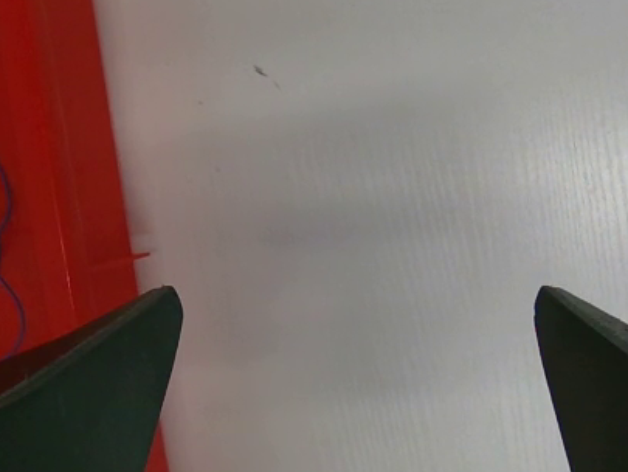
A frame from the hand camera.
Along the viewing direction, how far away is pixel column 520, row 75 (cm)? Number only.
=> 26
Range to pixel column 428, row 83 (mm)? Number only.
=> 270
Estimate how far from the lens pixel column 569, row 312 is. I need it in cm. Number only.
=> 12
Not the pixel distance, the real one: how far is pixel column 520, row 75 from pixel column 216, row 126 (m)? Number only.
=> 0.14
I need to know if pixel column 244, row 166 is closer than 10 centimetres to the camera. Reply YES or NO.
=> NO
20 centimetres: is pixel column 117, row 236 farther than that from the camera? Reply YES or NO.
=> YES
